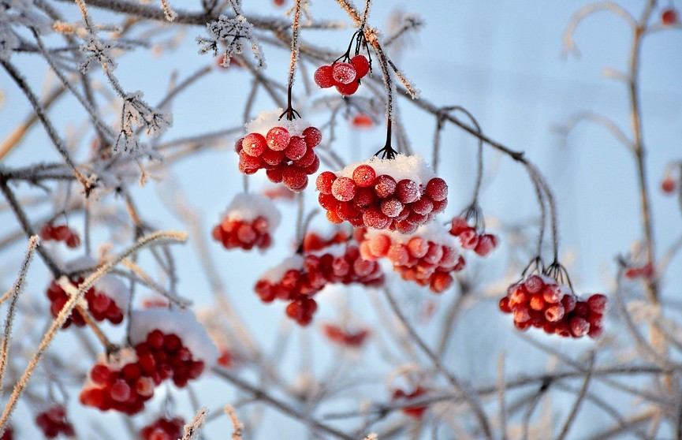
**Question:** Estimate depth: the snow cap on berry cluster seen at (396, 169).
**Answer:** 369 mm

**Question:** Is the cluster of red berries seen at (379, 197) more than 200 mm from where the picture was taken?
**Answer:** yes

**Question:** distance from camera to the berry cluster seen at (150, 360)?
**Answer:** 457 mm

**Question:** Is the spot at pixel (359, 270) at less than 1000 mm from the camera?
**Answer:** yes

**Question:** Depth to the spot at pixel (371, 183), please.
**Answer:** 364 mm

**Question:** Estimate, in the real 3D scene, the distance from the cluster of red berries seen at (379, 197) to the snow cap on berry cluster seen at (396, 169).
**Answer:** 14 mm

